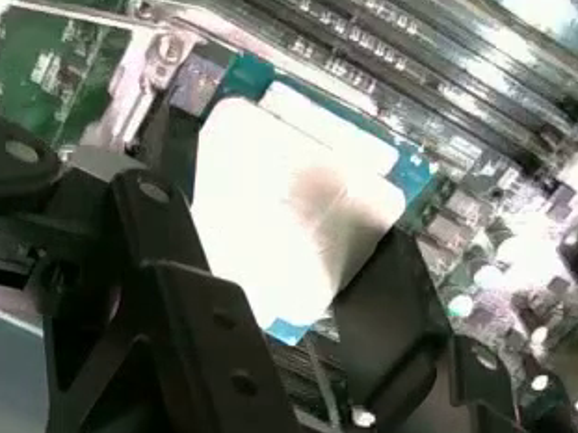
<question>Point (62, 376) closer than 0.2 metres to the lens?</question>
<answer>Yes.</answer>
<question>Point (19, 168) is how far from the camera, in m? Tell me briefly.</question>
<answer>It's roughly 0.100 metres from the lens.</answer>
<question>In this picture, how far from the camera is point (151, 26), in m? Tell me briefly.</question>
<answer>Its depth is about 0.223 metres.</answer>
